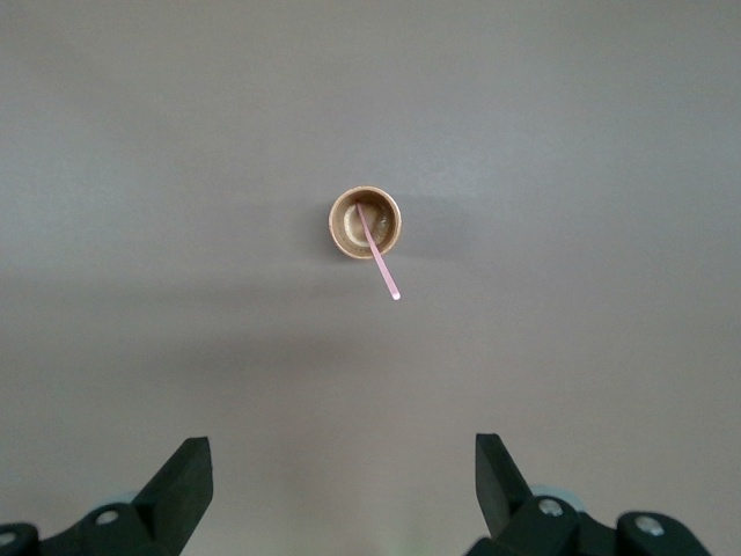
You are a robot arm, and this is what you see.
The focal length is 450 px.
In the image, the sideways direction away from the pink chopstick at (376,254) for the gripper is left.
In the image, the sideways direction away from the cylindrical cup at (340,222) for the gripper is right.
